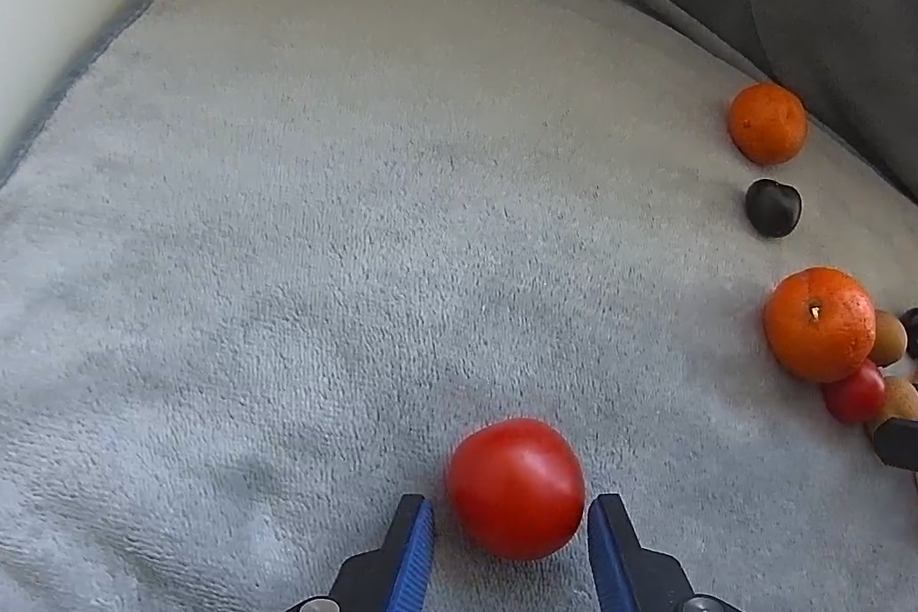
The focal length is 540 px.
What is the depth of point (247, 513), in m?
0.119
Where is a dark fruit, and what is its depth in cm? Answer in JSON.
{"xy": [772, 205], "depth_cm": 19.2}
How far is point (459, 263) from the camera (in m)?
0.157
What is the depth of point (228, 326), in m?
0.131
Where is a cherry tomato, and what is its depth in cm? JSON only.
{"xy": [514, 478], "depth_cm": 11.6}
